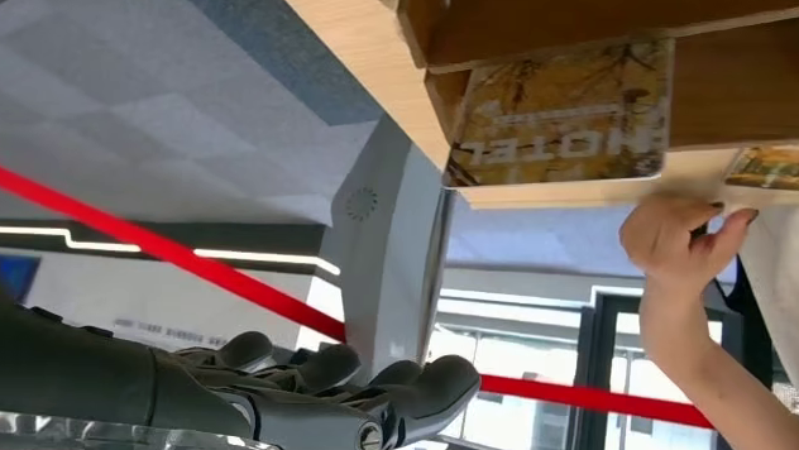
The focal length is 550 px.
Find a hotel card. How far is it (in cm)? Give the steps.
Position in the image: (561, 111)
Opposite edges: (455, 116), (671, 105)
Apparent size = sqrt((671 - 455)**2 + (116 - 105)**2) = 216 px
Physical size ~ 5.4 cm
Depth = focal length * physical size / apparent size = 550 * 5.4 / 216 = 13.8 cm
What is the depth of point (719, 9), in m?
0.129
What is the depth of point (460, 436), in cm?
381.5
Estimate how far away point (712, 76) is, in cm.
15.1
